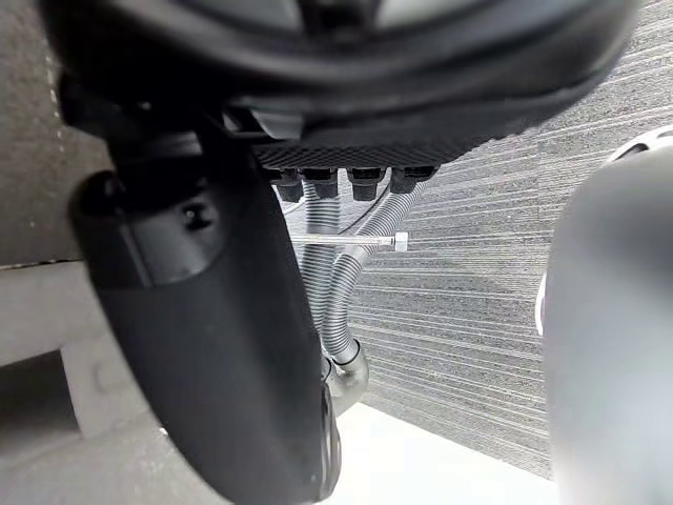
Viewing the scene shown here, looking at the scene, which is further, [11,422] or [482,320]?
[482,320]

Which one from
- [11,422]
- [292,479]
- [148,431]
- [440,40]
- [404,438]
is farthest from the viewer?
[404,438]

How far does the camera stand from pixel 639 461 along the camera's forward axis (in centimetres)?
7.9

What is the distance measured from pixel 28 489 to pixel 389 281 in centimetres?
76.9

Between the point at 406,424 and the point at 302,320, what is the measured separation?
2.888ft

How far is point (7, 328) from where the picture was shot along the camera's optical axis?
90 millimetres

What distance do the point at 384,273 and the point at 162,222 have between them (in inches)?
31.77

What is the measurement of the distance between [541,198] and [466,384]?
16.97 inches

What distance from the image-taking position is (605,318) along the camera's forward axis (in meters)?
0.08

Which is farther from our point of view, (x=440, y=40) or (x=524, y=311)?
(x=524, y=311)

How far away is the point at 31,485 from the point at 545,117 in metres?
0.16

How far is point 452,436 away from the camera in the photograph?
2.508 feet

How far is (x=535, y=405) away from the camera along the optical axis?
24.83 inches

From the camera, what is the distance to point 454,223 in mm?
690

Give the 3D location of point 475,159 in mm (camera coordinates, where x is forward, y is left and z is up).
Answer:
(640, -264, 200)

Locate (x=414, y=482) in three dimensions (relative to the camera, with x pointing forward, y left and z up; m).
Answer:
(0.654, -0.144, -0.458)

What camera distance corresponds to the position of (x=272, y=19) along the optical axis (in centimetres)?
4.0

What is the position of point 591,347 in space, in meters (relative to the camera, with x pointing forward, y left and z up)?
(0.085, -0.066, -0.024)

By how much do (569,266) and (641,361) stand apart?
2.8 cm

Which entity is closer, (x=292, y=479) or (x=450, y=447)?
(x=292, y=479)

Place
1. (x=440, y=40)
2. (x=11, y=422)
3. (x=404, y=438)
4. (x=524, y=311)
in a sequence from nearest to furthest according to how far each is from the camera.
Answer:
(x=440, y=40) < (x=11, y=422) < (x=524, y=311) < (x=404, y=438)

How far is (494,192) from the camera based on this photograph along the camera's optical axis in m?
0.63

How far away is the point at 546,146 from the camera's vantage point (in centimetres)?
55.4
